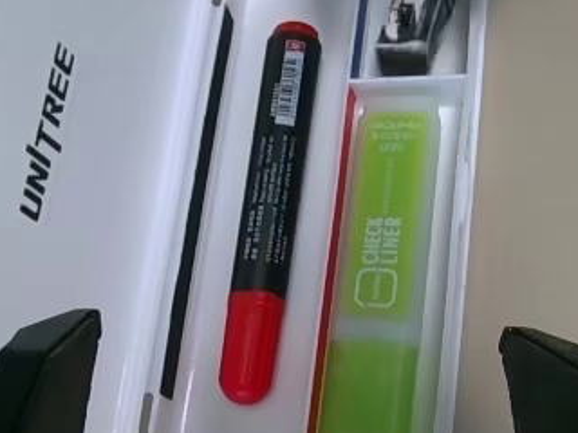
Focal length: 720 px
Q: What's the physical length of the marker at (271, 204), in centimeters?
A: About 12.5 cm.
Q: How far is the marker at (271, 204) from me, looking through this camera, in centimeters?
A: About 21.9 cm.
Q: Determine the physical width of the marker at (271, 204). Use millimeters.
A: About 16 mm.
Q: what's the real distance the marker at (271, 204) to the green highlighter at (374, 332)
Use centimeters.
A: About 5.1 cm.
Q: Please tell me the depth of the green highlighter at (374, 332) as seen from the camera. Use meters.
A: About 0.201 m.
